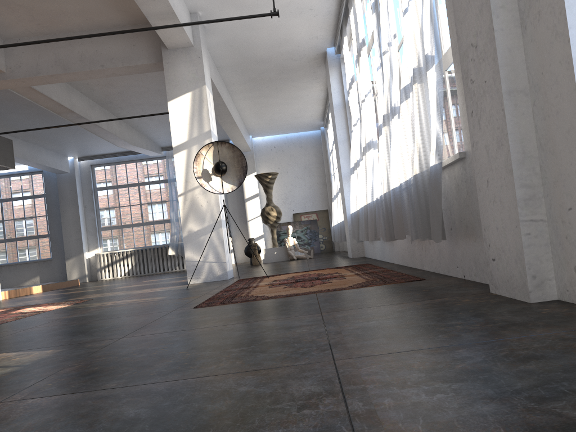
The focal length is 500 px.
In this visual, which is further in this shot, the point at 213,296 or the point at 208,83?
the point at 208,83

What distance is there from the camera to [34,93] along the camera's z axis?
851 cm

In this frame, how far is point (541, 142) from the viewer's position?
224cm

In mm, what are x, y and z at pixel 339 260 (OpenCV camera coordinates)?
(560, 615, 9205)

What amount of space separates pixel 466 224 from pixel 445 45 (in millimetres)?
1388

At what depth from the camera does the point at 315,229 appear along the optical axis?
1606cm

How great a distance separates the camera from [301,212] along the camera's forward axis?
16.2 meters

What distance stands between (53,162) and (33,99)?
21.2 feet

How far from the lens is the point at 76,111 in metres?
9.79

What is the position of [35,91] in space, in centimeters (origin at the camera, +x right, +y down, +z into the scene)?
(-465, -229, 846)

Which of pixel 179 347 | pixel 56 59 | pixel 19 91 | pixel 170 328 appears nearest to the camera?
pixel 179 347

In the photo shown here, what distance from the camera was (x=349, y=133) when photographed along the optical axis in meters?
9.35

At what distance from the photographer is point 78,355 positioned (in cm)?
235

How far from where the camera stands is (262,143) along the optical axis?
53.4 ft

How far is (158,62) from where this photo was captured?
24.6ft

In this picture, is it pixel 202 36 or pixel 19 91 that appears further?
pixel 19 91

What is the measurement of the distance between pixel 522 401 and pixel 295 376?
66 cm

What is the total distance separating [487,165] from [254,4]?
19.2 ft

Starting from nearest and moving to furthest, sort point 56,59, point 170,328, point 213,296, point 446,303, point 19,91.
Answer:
point 446,303 → point 170,328 → point 213,296 → point 56,59 → point 19,91

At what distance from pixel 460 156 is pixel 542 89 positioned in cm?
108

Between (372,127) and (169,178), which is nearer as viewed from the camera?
(372,127)

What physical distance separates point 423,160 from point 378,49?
7.59ft

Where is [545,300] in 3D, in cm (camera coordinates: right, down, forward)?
(107, 33, 227)
